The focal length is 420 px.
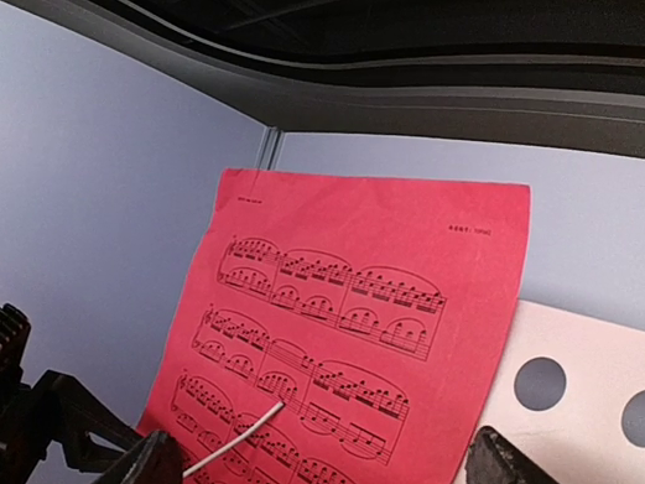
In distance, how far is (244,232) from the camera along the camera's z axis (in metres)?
0.258

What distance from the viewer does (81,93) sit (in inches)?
22.08

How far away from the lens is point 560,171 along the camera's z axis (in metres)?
0.516

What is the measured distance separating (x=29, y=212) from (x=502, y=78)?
2.245 m

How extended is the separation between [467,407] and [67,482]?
856 millimetres

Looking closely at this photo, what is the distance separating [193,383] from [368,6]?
109.55 inches

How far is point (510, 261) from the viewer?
14.9cm

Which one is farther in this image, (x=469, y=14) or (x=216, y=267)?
(x=469, y=14)

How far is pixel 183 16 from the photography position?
2.595m

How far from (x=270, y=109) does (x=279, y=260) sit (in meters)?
3.253

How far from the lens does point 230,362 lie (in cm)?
23.1

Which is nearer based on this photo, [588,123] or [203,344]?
[203,344]

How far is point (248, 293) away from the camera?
9.44 inches

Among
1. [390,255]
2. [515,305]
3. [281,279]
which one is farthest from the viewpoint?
[281,279]

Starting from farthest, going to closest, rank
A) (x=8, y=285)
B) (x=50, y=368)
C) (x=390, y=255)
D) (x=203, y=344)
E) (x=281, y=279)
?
(x=50, y=368) > (x=8, y=285) > (x=203, y=344) > (x=281, y=279) > (x=390, y=255)

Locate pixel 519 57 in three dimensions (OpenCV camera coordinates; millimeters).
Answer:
(1018, -940, 1858)

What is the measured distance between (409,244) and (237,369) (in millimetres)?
120

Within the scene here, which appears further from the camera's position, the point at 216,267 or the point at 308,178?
the point at 216,267

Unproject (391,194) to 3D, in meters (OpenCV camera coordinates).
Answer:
(0.032, -0.022, 0.192)

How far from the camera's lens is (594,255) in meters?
0.461

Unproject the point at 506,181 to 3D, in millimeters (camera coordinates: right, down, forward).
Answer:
(267, -86, 566)

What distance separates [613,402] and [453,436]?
6.0cm

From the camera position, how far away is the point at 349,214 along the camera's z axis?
0.679ft
